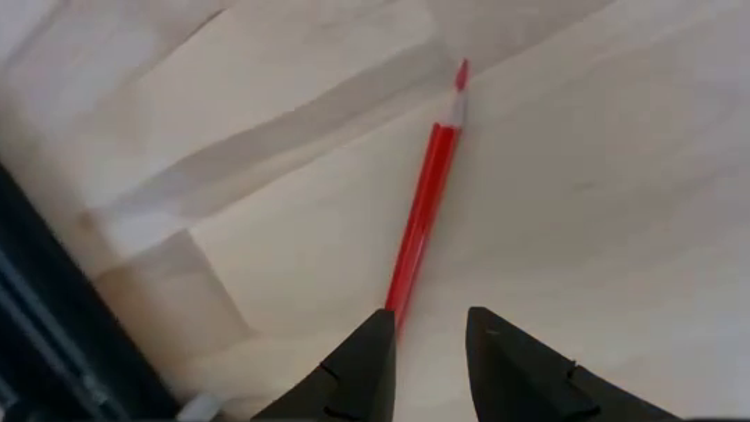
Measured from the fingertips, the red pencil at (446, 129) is 2.1 in away.
